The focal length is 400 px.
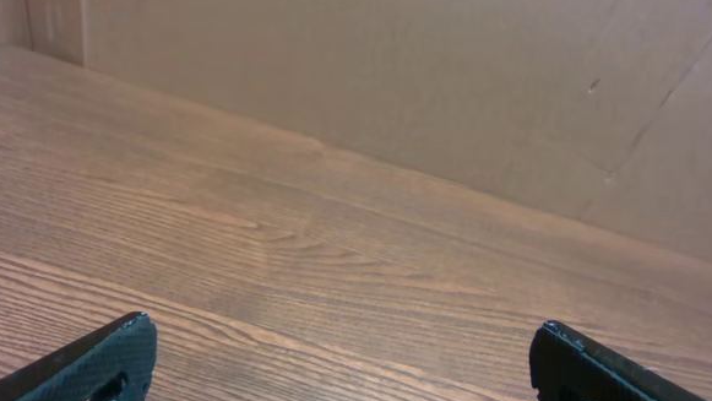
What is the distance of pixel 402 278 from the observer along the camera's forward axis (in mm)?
393

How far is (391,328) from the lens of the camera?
334 mm

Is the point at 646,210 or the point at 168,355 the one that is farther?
the point at 646,210

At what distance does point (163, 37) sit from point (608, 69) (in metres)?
0.620

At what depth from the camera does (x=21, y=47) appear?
590 mm

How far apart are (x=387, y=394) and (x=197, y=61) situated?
517mm

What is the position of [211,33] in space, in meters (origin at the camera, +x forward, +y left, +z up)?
(0.553, 0.205, 0.236)

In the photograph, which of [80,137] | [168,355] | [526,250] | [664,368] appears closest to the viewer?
[168,355]

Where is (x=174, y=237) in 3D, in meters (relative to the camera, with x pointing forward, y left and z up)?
(0.347, 0.160, -0.032)

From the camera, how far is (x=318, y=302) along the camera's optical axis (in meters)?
0.334

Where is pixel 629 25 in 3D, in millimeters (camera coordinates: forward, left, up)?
(505, -347, 223)

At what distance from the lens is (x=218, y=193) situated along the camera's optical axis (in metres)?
0.422

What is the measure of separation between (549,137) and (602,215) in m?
0.168

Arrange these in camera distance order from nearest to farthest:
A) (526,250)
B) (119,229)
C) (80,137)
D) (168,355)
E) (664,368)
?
(168,355) → (119,229) → (664,368) → (80,137) → (526,250)

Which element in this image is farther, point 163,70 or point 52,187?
point 163,70

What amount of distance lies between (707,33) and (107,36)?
812 mm

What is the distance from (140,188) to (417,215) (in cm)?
31.8

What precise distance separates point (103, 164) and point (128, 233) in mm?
117

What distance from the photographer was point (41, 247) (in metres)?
0.295

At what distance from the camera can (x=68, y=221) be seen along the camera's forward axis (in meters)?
0.325

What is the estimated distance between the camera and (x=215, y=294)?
0.308 metres

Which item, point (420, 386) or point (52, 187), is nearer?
point (420, 386)

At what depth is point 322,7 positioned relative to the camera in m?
0.524
